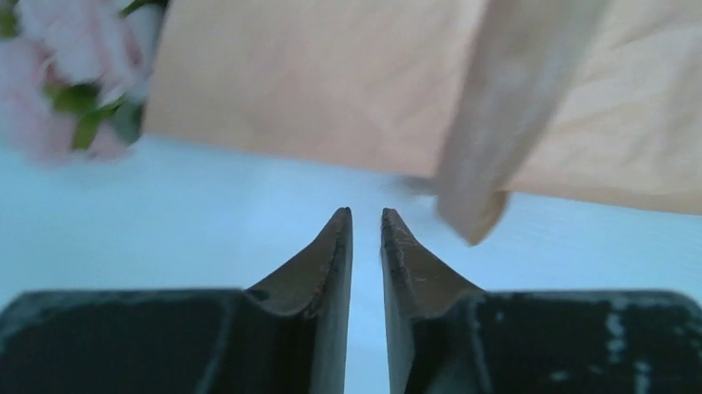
Question: How far does the flowers seen at column 60, row 42 sit to either side of the jaws? Roughly is fine. Reply in plain English.
Answer: Relative to the jaws, the side-to-side position of the flowers seen at column 60, row 42 is 12 cm left.

Question: how far do I still have to push forward to be even with the flowers seen at column 60, row 42
Roughly is fine. Reply in plain English.
Answer: Looking down the gripper's axis, the fingertips are behind the flowers seen at column 60, row 42 by 5 cm.

Question: Give the along-axis distance from the fingertip plane to the paper seen at column 327, row 42. Roughly is fine. Reply in plain English.
Answer: In the gripper's forward direction, the gap from the tips to the paper seen at column 327, row 42 measures 6 cm.

Question: Would a move to the left bring the gripper in line with the paper seen at column 327, row 42?
Answer: yes

